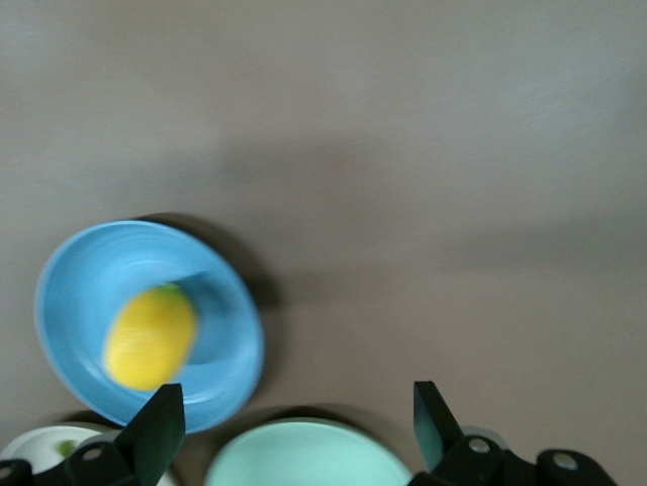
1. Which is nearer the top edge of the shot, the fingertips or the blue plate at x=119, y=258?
The blue plate at x=119, y=258
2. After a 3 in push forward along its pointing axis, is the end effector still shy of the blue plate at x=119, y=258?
Yes
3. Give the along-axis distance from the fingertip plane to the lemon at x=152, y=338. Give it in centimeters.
~13 cm
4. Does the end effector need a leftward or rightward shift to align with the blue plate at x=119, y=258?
Left
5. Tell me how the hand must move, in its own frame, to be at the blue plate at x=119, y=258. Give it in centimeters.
Left: 16 cm, up: 3 cm, forward: 17 cm
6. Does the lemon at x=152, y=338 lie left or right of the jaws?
Left
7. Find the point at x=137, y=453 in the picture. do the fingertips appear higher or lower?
Higher
